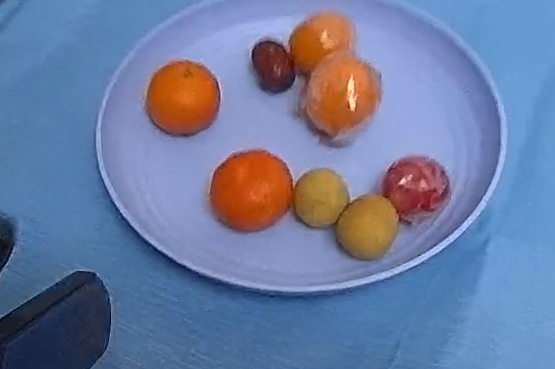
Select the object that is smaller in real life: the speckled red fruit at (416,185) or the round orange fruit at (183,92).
speckled red fruit

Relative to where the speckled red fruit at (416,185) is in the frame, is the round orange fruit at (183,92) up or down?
up

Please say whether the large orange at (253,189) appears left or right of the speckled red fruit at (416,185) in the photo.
left

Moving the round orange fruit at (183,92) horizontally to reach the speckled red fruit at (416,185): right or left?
right

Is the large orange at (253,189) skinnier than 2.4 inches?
yes

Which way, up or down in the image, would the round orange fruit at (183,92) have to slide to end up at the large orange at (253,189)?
down

